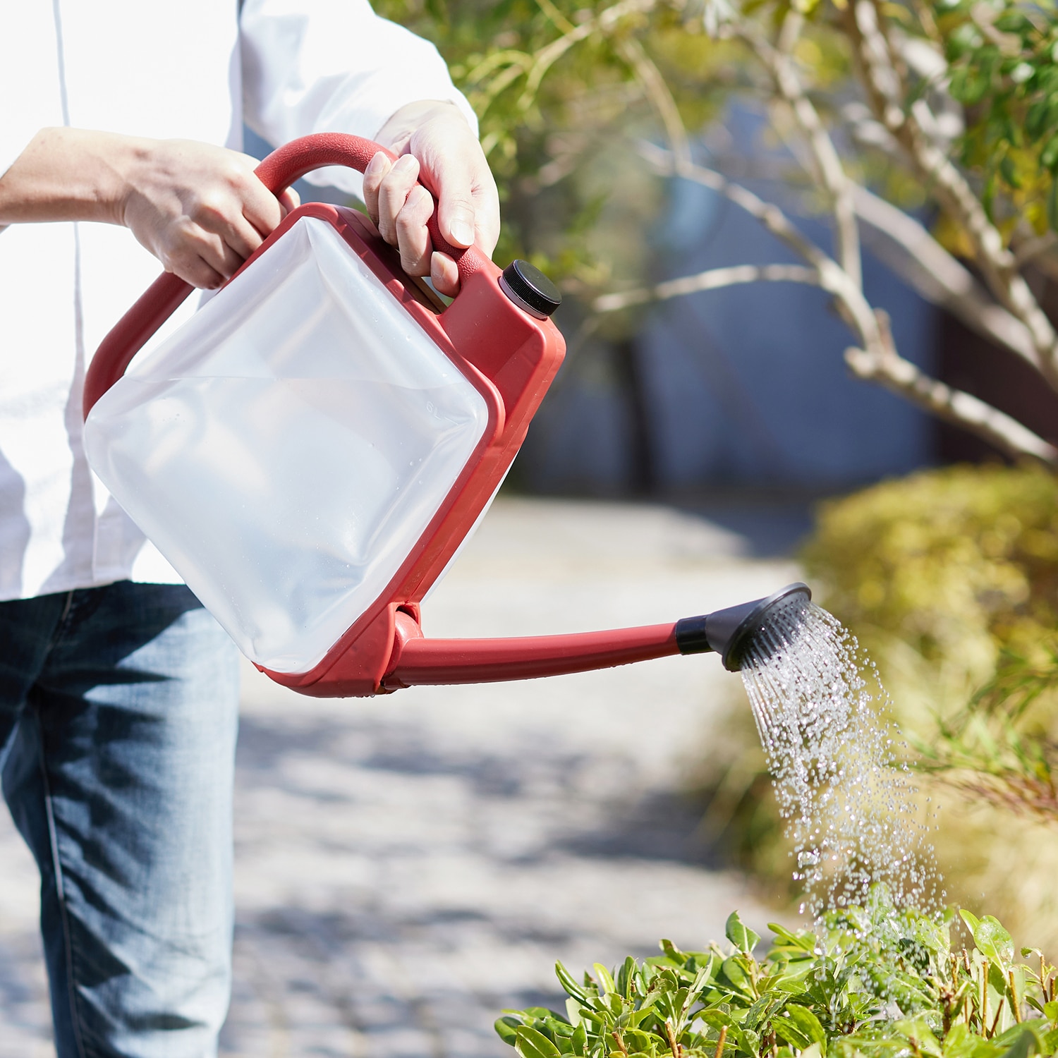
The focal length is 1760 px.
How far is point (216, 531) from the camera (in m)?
1.232
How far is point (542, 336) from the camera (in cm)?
114.7
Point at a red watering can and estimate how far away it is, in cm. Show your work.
Location: (343, 451)
Edge pixels: (158, 281), (734, 668)
Size in the image = sqrt((734 - 158)^2 + (668 - 281)^2) = 694 px
True size ≈ 47.4 cm
Distance = focal length * true size / size in the image = 1760 * 47.4 / 694 = 120.2 cm
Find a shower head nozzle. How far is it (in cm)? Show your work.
Location: (736, 625)
Edge pixels: (679, 651), (810, 590)
Size in the image = sqrt((810 - 679)^2 + (651 - 590)^2) = 145 px
True size ≈ 8.9 cm
Distance = focal length * true size / size in the image = 1760 * 8.9 / 145 = 108.0 cm
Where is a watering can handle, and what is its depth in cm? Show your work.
Location: (178, 288)
Edge pixels: (86, 374), (393, 158)
Size in the image = sqrt((393 - 86)^2 + (374 - 158)^2) = 375 px
True size ≈ 27.1 cm
Distance = focal length * true size / size in the image = 1760 * 27.1 / 375 = 127.2 cm
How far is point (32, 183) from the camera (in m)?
1.189
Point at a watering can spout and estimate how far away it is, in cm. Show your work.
Location: (575, 647)
Edge pixels: (387, 669), (810, 596)
Size in the image = sqrt((810 - 387)^2 + (669 - 596)^2) = 429 px
True size ≈ 27.8 cm
Distance = focal length * true size / size in the image = 1760 * 27.8 / 429 = 114.1 cm
